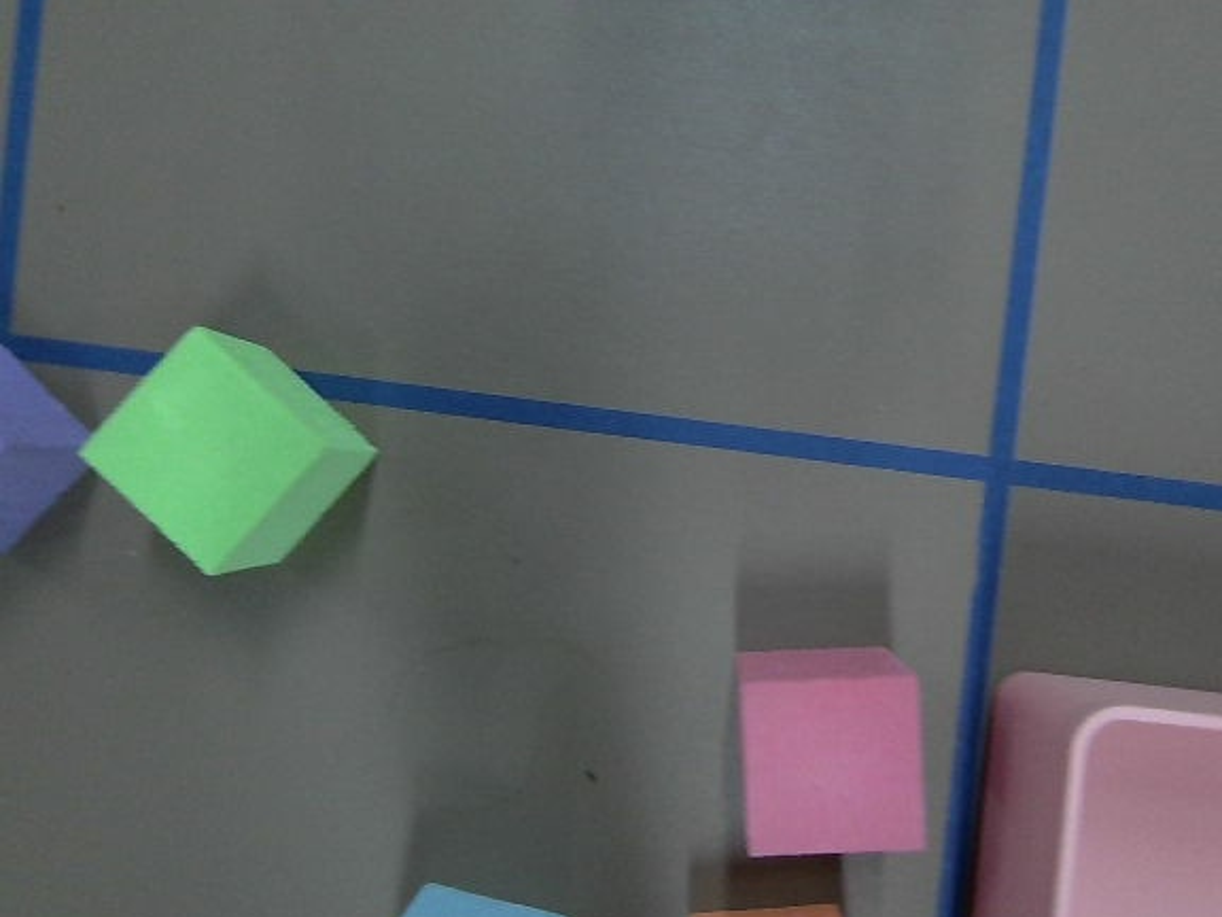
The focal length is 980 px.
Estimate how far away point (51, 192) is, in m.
0.388
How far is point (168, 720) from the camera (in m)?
0.394
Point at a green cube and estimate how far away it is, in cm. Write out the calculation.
Pixel: (223, 446)
Opposite edges: (145, 376), (309, 527)
Span in the image = √((309 - 145)² + (527 - 376)²) = 223 px
True span ≈ 8.0 cm
Distance from the camera = focal length · true span / span in the image = 980 · 8.0 / 223 = 35.2 cm
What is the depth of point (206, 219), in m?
0.388
